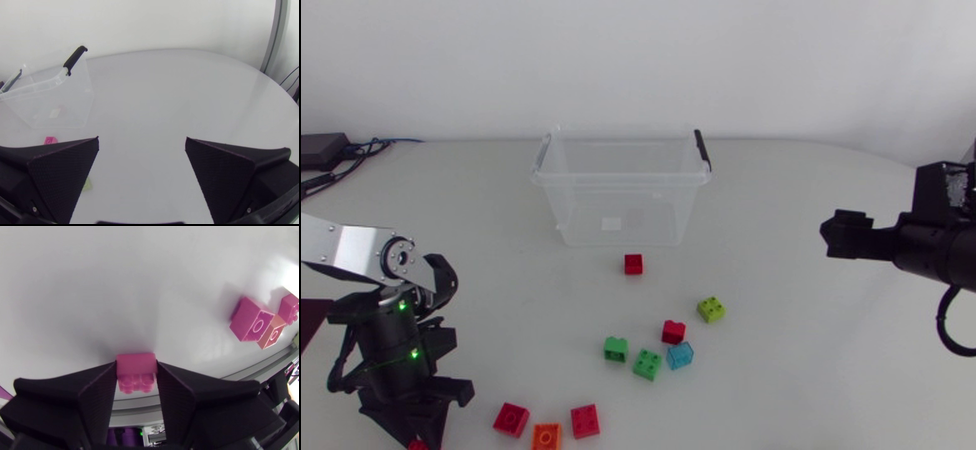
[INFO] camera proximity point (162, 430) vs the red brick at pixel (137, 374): red brick at pixel (137, 374)
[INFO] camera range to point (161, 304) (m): 0.09
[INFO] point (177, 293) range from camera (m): 0.09
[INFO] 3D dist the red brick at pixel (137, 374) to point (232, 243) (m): 0.11
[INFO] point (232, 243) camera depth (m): 0.06
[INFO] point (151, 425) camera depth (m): 0.16
